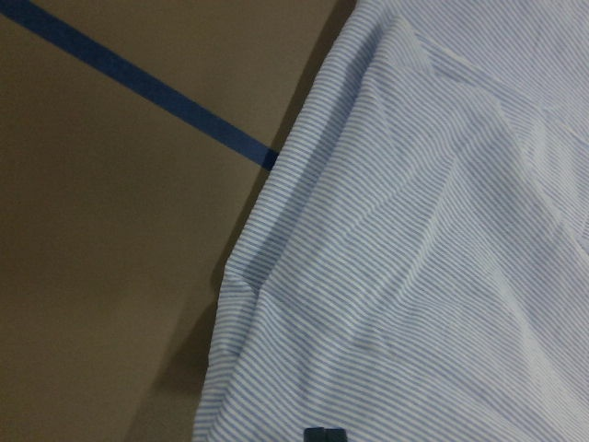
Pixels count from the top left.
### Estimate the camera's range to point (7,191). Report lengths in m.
0.164 m

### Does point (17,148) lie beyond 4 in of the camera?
yes

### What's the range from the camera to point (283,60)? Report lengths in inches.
8.3 in

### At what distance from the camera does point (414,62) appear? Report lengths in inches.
9.0 in

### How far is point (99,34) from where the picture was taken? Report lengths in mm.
176 mm

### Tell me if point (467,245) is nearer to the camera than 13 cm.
no

